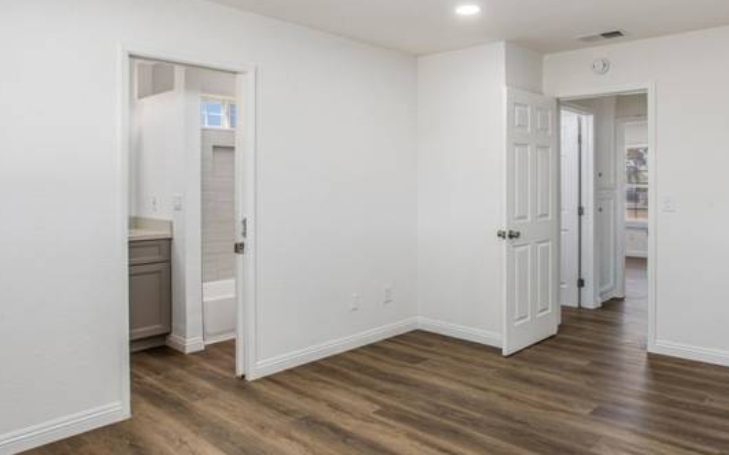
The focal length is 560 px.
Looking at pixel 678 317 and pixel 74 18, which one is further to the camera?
pixel 678 317

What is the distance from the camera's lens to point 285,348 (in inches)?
163

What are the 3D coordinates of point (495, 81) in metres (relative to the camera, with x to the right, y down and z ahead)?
(1.06, -1.18, 4.43)

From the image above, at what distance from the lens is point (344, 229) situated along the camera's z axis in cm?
451

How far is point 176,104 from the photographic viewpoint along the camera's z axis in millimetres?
4675

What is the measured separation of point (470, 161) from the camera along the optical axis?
15.3 ft

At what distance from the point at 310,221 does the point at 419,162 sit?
1.33 meters

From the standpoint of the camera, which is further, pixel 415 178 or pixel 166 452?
pixel 415 178

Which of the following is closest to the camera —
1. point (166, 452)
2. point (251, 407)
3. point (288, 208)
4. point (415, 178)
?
point (166, 452)

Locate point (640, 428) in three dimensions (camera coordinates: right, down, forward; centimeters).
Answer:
(151, 109, 299)

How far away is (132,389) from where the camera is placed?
3851mm

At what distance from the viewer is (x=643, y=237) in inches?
379

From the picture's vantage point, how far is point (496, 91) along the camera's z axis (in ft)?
14.5

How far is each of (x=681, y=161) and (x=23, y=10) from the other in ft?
14.0

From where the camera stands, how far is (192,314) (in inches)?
183

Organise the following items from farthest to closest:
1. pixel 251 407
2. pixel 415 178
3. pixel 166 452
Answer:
1. pixel 415 178
2. pixel 251 407
3. pixel 166 452

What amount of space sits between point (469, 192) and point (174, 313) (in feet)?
8.56

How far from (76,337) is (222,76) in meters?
2.54

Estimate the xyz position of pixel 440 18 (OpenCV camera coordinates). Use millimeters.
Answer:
(530, -1443, 3803)

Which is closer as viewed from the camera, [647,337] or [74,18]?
[74,18]

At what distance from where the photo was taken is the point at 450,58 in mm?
4767

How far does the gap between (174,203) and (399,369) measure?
2245mm

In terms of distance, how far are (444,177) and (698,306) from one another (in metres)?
2.23
